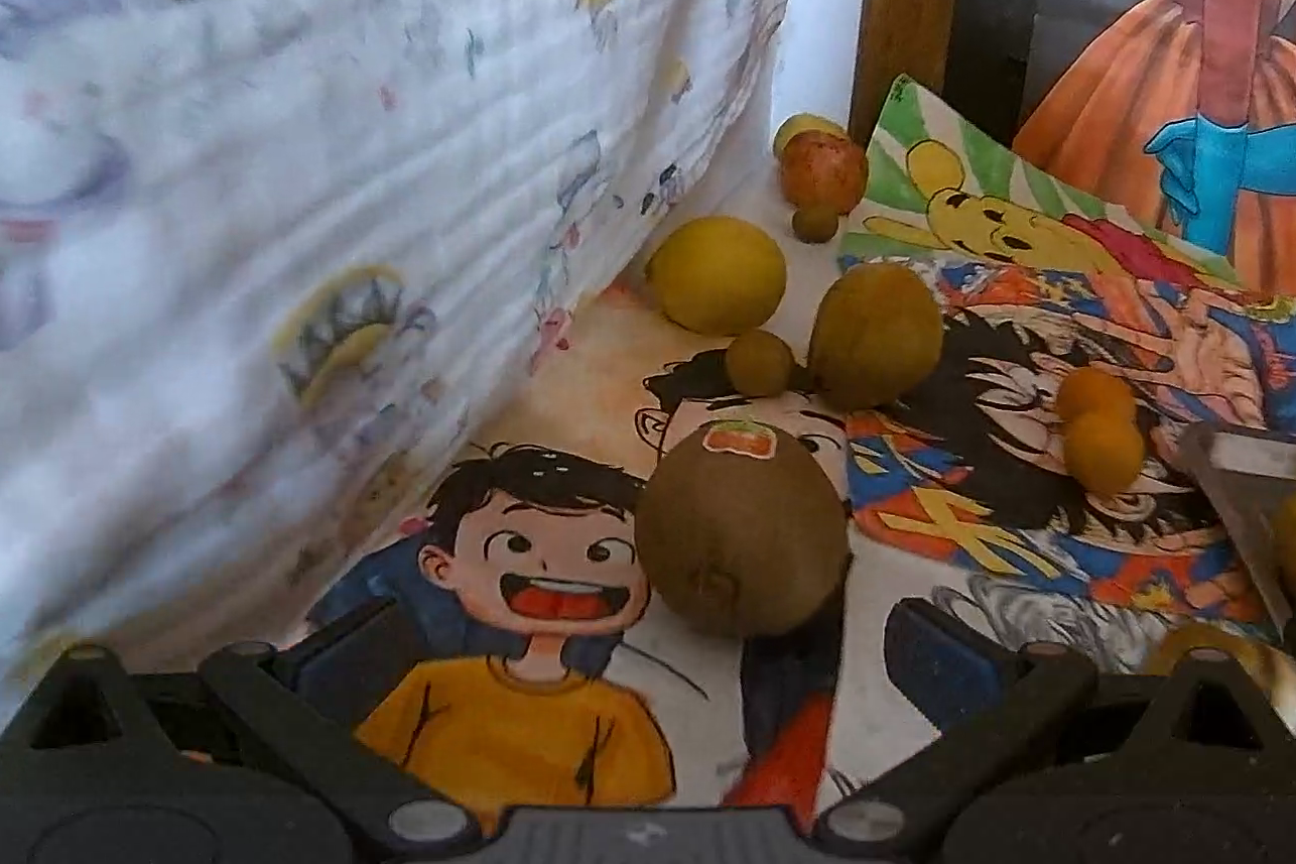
Question: Tell me how far it is between the yellow round fruit seen at (1103, 448) and the small brown ball seen at (761, 362). No need to be exact.
Answer: Roughly 140 millimeters

Question: The brown kiwi seen at (739, 516) — how wide is it in reality? No need to be exact.
Answer: Roughly 53 millimeters

Question: Does the small brown ball seen at (761, 362) measure less than 50 millimeters from side to side? Write 1 for yes and 0 for no.
Answer: 1

Question: How far apart, point to point, are the yellow-green fruit seen at (717, 275) and the brown kiwi seen at (739, 516)? No need to be exact.
Answer: Roughly 166 millimeters

Question: Which is at less depth: the yellow round fruit seen at (1103, 448) or the yellow-green fruit seen at (717, 275)?
Answer: The yellow round fruit

